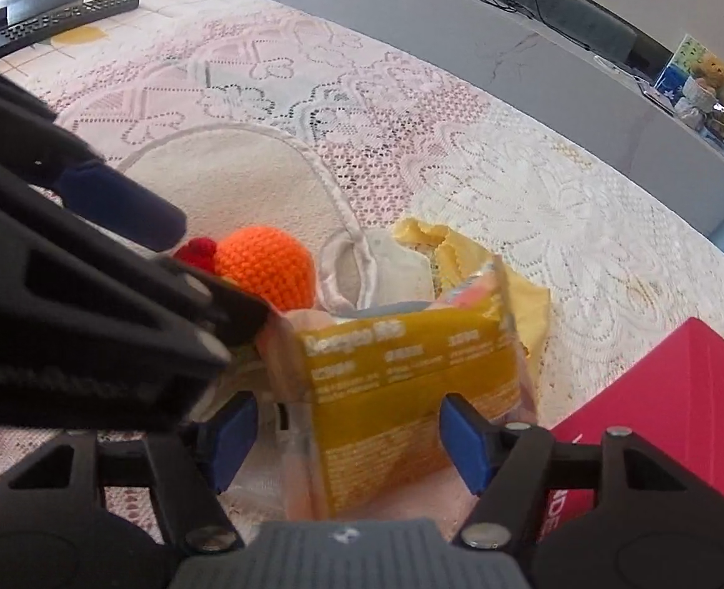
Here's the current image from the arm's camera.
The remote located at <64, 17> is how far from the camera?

34.6 cm

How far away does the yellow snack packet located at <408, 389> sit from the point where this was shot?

14.5 cm

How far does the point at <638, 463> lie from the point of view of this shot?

7.5 cm

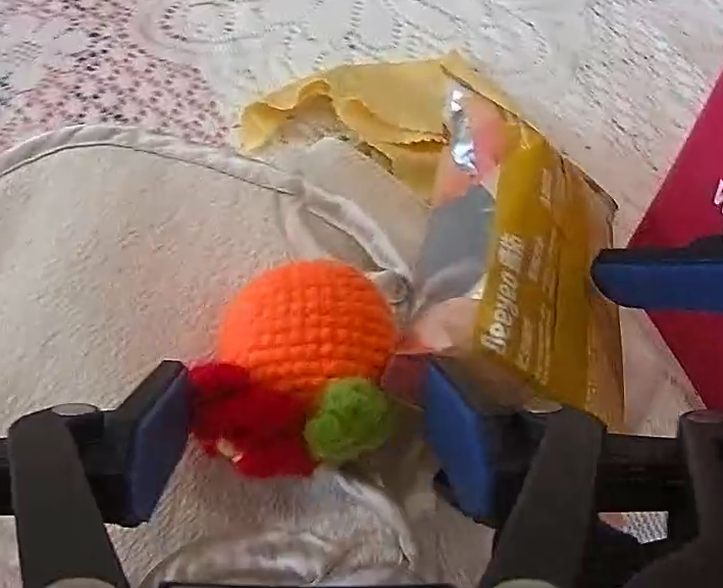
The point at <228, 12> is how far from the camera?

32.5 cm

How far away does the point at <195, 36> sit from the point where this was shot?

31.1 cm

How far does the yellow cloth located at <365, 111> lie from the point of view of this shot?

26.6 cm

